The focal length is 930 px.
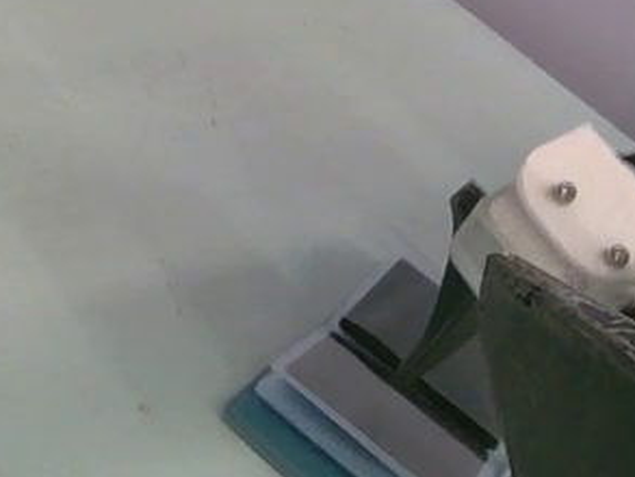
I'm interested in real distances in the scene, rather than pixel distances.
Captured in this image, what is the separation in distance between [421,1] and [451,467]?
50.9cm

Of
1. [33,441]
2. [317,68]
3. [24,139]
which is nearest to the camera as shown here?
[33,441]

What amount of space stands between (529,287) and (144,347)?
0.923ft

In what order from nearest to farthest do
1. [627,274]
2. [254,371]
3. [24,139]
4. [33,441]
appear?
[627,274] < [33,441] < [254,371] < [24,139]

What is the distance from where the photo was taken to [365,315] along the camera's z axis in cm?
44.3

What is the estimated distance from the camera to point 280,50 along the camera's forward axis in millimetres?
637

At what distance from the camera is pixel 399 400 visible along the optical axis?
0.41 metres

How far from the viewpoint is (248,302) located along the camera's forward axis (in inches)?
17.34

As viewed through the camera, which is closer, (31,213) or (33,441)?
(33,441)

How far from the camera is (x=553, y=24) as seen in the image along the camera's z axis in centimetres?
84.2

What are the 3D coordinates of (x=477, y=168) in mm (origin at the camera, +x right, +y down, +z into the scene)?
(104, -47, 626)

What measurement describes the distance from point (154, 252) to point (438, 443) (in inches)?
6.03

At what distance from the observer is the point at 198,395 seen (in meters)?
0.39

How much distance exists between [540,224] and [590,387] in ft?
0.47

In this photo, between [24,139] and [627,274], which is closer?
[627,274]

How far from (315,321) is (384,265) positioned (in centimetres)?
6.3

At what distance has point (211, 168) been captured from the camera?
0.50 meters

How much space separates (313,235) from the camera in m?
0.50

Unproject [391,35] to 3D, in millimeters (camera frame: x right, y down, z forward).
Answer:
(56, -159, 728)

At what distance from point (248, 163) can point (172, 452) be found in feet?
0.67

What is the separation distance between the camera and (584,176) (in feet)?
0.83

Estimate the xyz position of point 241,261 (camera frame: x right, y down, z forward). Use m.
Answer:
(-0.038, 0.011, 0.459)
